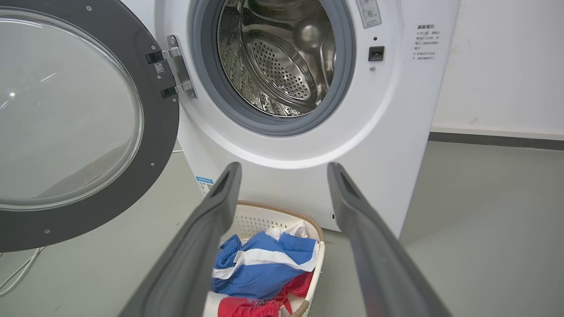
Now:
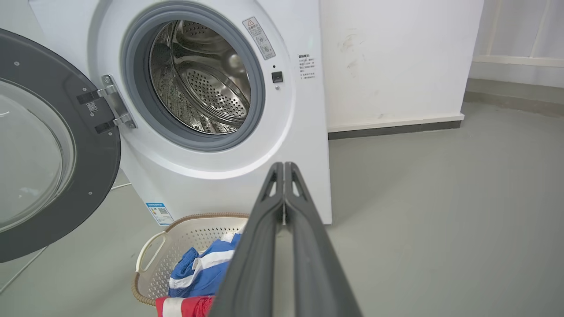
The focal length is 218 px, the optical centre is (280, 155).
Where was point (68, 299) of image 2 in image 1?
[113, 255]
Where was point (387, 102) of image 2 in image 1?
[484, 104]
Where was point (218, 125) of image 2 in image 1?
[278, 105]
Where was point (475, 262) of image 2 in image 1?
out of view
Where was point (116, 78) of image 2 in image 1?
[182, 40]
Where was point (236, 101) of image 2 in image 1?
[301, 80]
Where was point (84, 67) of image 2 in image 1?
[151, 24]
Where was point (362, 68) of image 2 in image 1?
[462, 56]
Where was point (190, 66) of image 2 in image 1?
[257, 35]
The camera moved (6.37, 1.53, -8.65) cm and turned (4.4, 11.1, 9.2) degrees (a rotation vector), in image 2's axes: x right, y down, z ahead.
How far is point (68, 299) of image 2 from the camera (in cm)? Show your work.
Same point in image 1: (113, 255)
Lens distortion: too large to triangulate
Estimated depth ≈ 61.6 cm
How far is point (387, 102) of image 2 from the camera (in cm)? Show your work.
Same point in image 1: (484, 104)
Lens distortion: too large to triangulate
Estimated depth ≈ 102.9 cm
